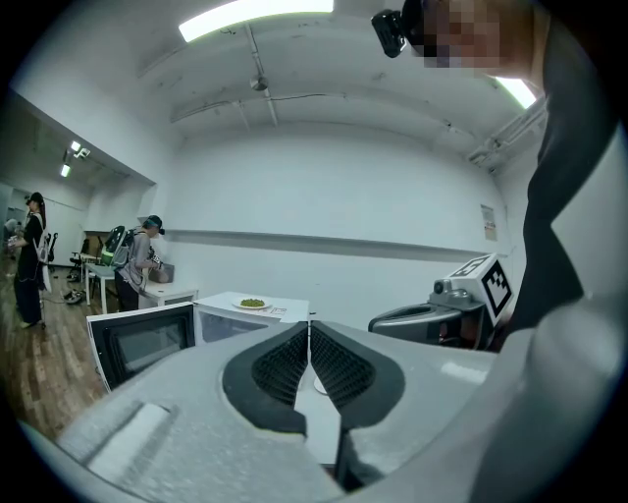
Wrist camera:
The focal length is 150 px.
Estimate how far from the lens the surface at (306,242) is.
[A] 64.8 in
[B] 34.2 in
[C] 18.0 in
A

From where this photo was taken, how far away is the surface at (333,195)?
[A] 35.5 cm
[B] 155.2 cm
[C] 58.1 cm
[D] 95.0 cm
B

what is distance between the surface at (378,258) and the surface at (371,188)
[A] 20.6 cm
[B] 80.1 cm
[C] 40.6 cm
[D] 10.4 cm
B

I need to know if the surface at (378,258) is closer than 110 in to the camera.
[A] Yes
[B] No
A

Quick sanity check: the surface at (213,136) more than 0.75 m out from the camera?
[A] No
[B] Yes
B

